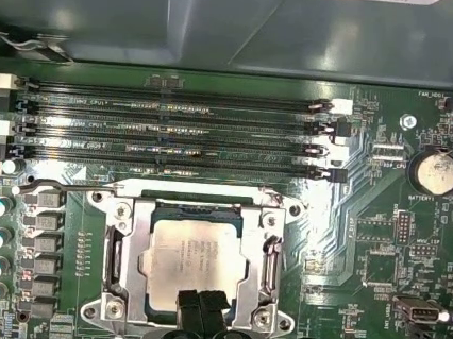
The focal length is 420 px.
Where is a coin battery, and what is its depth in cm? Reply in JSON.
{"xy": [433, 171], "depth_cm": 19.8}
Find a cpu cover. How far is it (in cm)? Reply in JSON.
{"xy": [135, 233], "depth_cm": 19.5}
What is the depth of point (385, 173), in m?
0.20
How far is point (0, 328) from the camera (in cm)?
20.1
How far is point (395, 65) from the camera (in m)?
0.16
